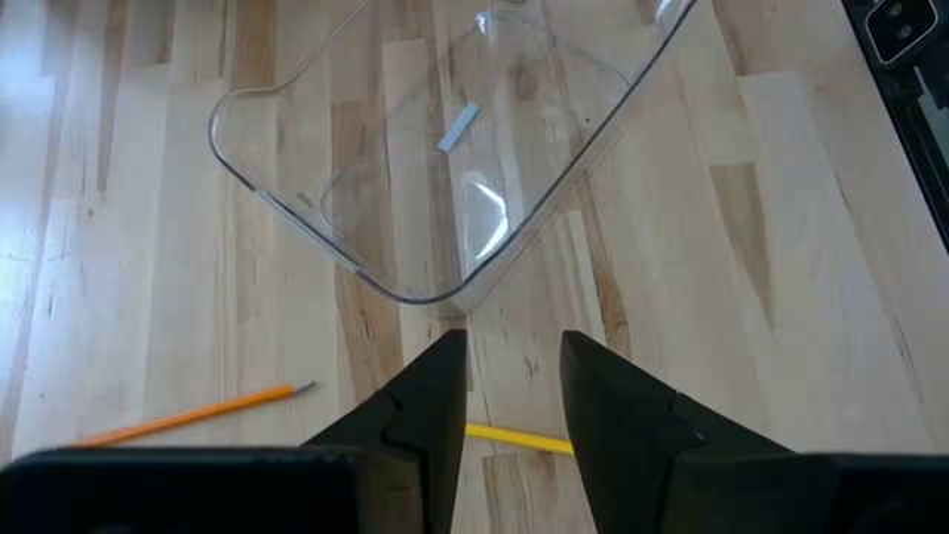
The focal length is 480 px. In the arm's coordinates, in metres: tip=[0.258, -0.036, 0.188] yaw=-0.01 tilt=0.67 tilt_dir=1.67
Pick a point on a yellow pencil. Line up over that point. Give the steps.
Yellow pencil: at (519, 436)
Going straight down, the gripper lands at: (522, 401)
Error right in the image ≈ -0.003 m
Error up in the image ≈ -0.021 m
Image right, in the arm's axes = (cos(yaw), sin(yaw)) = (cos(-0.01), sin(-0.01)) = (1.000, -0.010)
Image up, in the arm's axes = (-sin(yaw), cos(yaw)) = (0.010, 1.000)
Move = error right * image right + error up * image up = -0.003 * (1.000, -0.010) + (-0.021) * (0.010, 1.000) = (-0.003, -0.021) m
Target = tip + move = (0.258, -0.036) + (-0.003, -0.021) = (0.255, -0.057) m
Distance to move = sqrt((-0.003)^2 + (-0.021)^2) = 0.021 m
Lined up before moving (within 0.02 m)? 0.021 >= 0.02, so no
